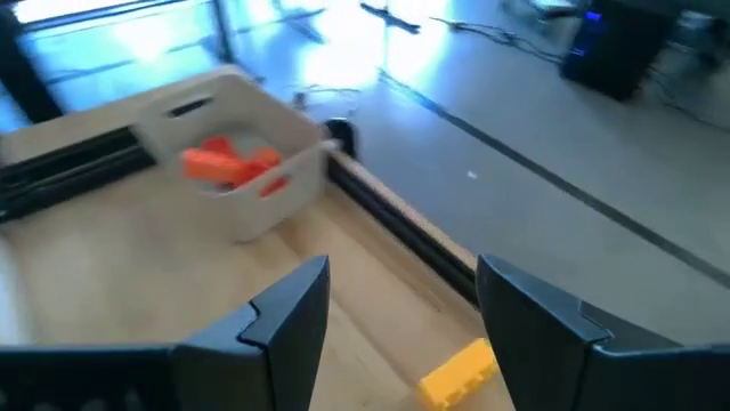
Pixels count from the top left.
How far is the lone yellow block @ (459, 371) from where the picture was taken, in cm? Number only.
27.7
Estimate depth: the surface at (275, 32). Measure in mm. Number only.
2867
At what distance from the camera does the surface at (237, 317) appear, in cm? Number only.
6.8
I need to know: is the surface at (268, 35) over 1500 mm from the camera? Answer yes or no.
Yes.
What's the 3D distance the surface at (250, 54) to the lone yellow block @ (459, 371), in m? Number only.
2.783
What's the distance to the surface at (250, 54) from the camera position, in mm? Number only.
2610
